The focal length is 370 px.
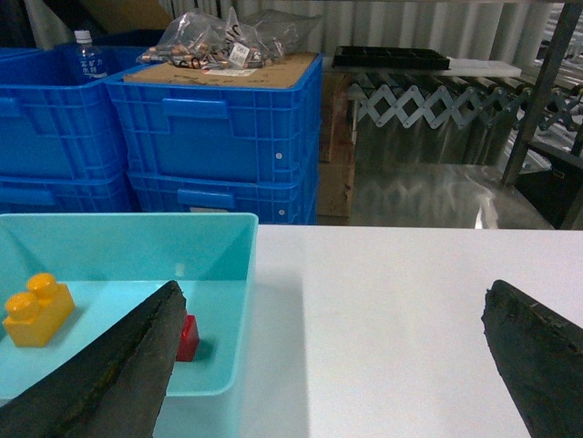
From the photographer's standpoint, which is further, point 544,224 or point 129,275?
point 544,224

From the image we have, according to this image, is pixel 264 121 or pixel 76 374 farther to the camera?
pixel 264 121

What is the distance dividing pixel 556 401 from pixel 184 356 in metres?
0.347

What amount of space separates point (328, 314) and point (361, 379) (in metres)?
0.091

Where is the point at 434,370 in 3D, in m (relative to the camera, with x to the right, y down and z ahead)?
(0.143, 0.147, 0.378)

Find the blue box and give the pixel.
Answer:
[239,302]

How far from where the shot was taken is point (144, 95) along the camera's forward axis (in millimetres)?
577

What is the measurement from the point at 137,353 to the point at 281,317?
1.204 ft

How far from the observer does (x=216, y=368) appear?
14.48 inches

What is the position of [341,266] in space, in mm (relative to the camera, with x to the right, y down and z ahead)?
(63, 54, 514)

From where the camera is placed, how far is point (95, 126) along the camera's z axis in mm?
591

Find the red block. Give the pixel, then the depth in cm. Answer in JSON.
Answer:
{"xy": [189, 338], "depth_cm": 36.1}

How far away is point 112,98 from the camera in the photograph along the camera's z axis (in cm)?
58.9

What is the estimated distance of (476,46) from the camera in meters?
1.844

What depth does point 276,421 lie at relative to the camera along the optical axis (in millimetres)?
329

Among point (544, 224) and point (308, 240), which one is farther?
point (544, 224)

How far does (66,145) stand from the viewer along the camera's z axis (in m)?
0.600

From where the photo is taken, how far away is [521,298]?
8.6cm

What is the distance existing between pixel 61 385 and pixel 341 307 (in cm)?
40.3
